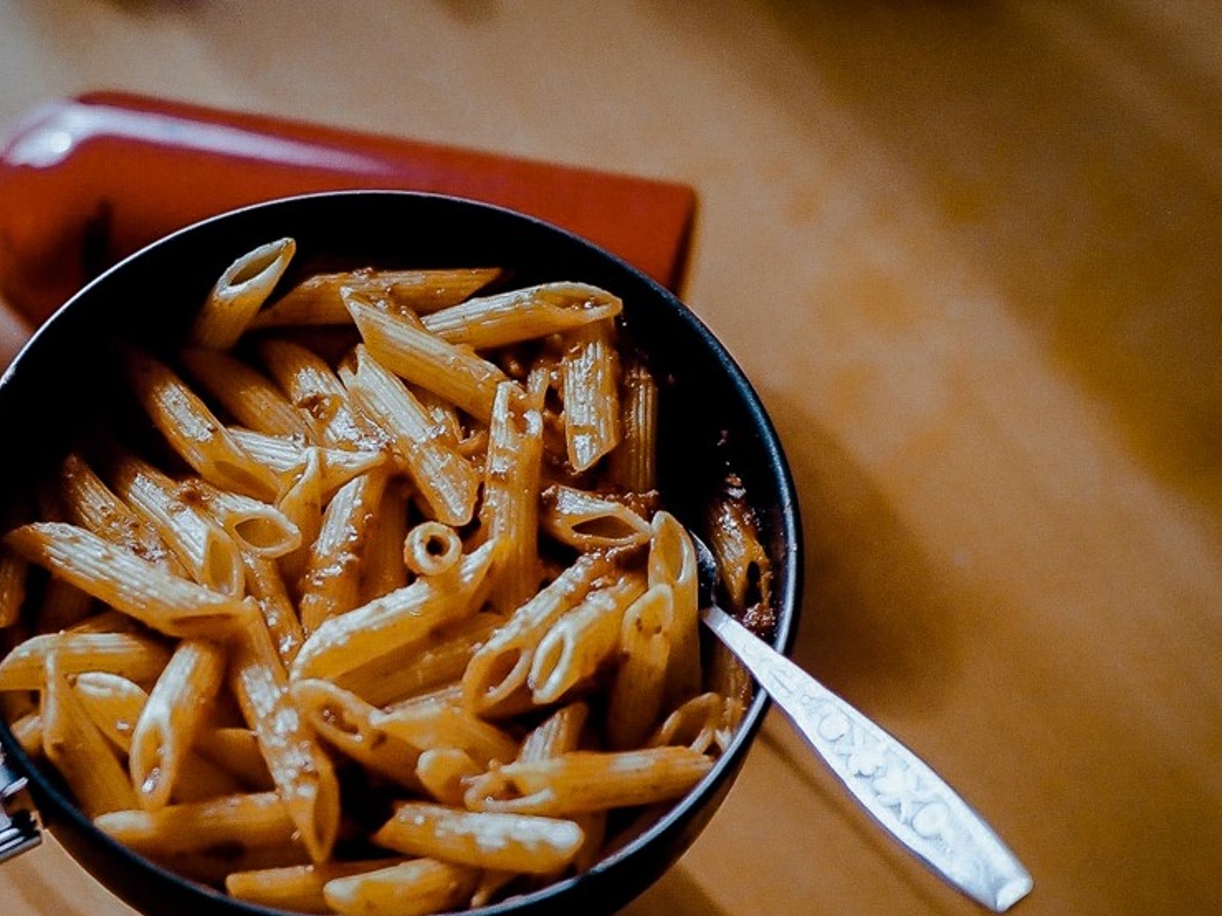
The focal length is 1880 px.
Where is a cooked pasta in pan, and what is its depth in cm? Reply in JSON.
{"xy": [376, 592], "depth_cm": 42.5}
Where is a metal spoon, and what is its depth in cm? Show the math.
Position in the image: (877, 766)
Opposite edges: (695, 546), (1016, 901)
Span in pixels = √((1016 - 695)² + (901 - 546)²) = 479 px
Physical span ≈ 9.6 cm
Distance from the camera = focal length · physical span / span in pixels = 1880 · 9.6 / 479 = 37.7 cm
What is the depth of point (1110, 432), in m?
0.56
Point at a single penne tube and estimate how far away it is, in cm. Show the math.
Position in the image: (283, 734)
Opposite edges: (245, 605), (326, 855)
Span in pixels = √((326 - 245)² + (855 - 605)²) = 263 px
Physical span ≈ 5.5 cm
Distance from the camera = focal length · physical span / span in pixels = 1880 · 5.5 / 263 = 39.3 cm
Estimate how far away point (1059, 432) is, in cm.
56.5
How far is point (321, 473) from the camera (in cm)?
42.5
